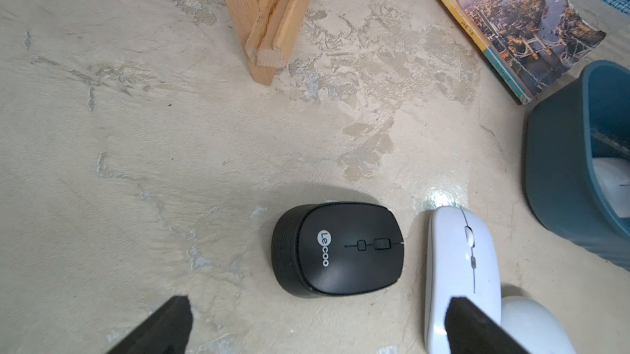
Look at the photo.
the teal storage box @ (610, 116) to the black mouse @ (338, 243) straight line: 32cm
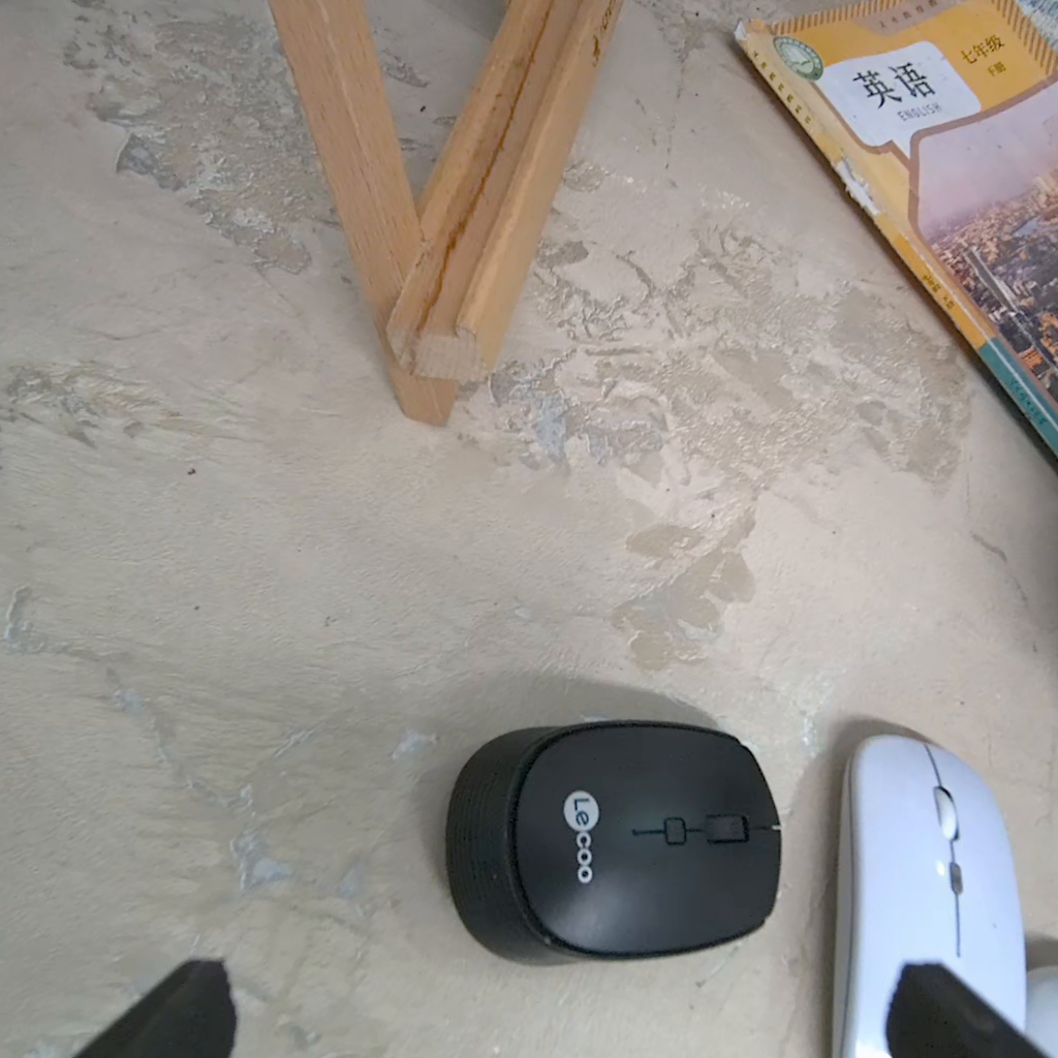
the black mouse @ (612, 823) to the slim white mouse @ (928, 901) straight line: 10cm
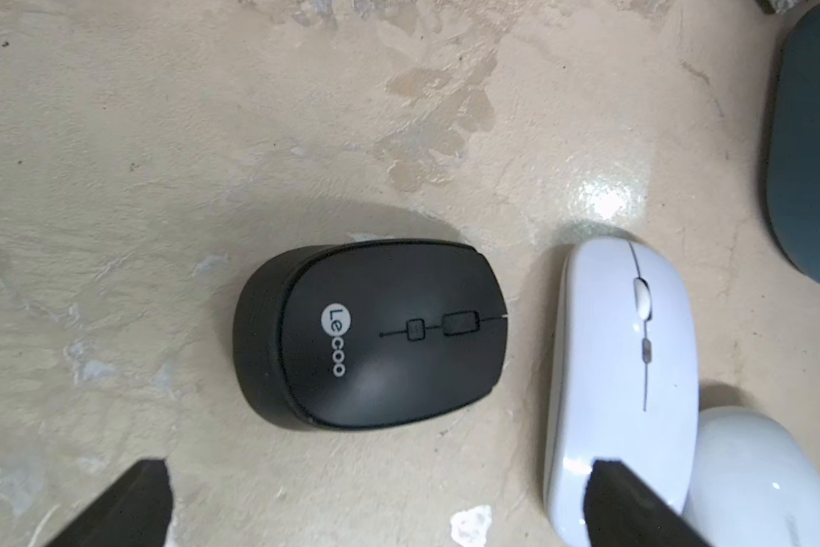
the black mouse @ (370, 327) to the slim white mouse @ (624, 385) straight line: 10cm
